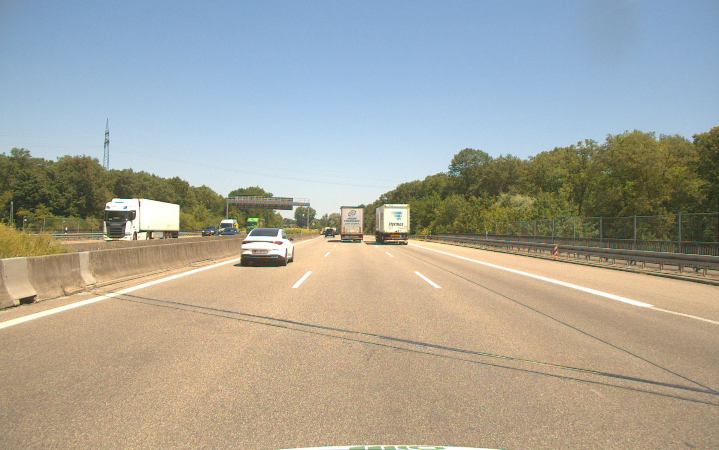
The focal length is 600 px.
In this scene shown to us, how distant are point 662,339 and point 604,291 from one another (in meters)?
7.11

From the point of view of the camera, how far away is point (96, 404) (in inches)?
215

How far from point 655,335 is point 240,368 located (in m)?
6.21

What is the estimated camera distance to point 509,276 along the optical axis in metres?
21.3

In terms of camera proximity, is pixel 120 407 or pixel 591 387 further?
pixel 591 387

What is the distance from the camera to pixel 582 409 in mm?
5326

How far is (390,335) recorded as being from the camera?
9.08 meters

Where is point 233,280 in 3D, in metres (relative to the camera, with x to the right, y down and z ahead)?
(-4.05, 1.74, 18.59)

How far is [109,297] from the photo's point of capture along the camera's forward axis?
14.0 metres

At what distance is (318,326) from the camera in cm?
999

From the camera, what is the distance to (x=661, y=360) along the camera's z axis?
7.42m

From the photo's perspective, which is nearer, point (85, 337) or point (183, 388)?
point (183, 388)

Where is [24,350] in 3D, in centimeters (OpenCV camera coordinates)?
(-445, 161, 790)

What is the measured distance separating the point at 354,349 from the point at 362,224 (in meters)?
59.2

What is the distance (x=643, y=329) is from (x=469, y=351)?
3675 millimetres

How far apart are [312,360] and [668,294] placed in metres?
11.5

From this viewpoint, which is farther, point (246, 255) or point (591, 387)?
point (246, 255)

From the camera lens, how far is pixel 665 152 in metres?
78.2

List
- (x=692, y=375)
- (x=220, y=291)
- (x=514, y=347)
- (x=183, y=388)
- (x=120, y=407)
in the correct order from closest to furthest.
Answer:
(x=120, y=407) → (x=183, y=388) → (x=692, y=375) → (x=514, y=347) → (x=220, y=291)

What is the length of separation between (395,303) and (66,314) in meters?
6.48

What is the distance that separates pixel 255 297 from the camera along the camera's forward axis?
14338 mm

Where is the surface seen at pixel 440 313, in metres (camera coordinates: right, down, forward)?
(1.44, 1.67, 11.54)

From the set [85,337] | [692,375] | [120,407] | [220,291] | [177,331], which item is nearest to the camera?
[120,407]
